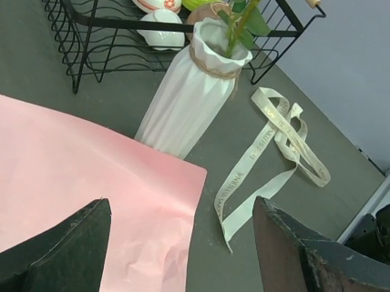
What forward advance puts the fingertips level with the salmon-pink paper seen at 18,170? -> About 8.3 inches along the axis.
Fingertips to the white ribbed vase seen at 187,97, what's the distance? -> roughly 10.9 inches
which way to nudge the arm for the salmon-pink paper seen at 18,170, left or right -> Easy: left.
